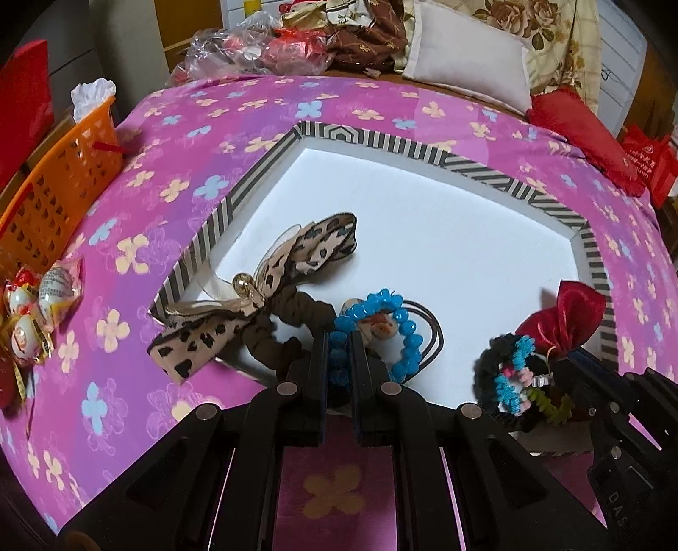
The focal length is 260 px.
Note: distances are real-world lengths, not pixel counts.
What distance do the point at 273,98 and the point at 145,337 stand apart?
0.412m

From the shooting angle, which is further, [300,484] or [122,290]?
[122,290]

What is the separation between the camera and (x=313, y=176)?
0.768ft

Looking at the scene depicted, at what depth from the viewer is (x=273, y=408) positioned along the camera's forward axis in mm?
70

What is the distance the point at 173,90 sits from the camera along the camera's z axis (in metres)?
0.414

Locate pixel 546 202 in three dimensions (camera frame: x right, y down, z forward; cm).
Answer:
(21.3, -7.6, 19.2)

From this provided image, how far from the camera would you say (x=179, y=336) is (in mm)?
96

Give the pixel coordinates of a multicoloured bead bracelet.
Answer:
(515,386)

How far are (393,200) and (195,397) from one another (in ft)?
0.714

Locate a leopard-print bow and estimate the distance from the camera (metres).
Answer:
(271,288), 0.148 metres

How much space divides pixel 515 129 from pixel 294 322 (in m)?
0.500

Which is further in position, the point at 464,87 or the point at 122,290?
the point at 464,87

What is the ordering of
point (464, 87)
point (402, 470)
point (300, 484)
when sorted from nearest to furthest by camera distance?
point (402, 470) → point (300, 484) → point (464, 87)

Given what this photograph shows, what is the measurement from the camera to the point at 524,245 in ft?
0.652

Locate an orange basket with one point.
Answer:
(55, 178)

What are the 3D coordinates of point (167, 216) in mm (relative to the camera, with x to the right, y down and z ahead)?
(-169, -61, 219)

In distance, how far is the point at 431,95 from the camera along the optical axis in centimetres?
38.6

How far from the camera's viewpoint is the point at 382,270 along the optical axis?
0.184 m

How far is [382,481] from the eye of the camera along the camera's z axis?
0.115 m

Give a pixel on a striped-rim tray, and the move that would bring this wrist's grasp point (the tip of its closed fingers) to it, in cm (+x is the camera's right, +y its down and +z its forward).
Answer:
(369, 142), offset (3.3, -16.7, 9.9)

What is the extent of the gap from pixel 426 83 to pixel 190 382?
79.3cm

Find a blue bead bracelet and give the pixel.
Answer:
(403, 322)

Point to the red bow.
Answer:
[568, 314]
